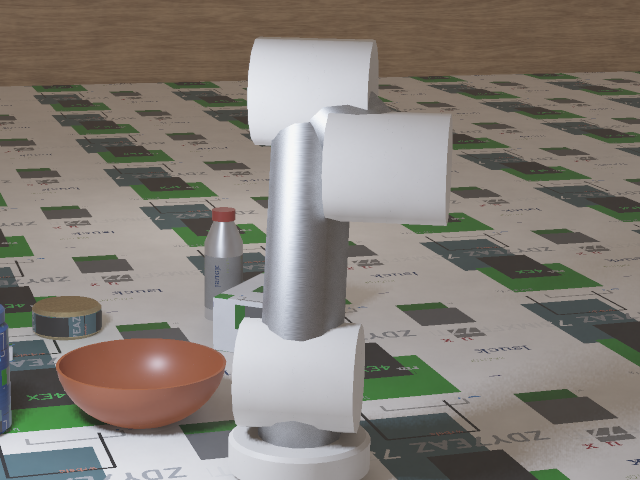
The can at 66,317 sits 6 ft from the camera.
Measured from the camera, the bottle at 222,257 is 6 ft away.
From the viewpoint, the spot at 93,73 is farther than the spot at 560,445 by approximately 9 ft.
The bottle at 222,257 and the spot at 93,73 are 8 ft apart.
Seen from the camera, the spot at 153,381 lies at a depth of 5 ft.
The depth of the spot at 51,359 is 6 ft.
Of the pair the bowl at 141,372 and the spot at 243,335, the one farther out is the bowl at 141,372.
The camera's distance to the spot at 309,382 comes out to 4 ft.
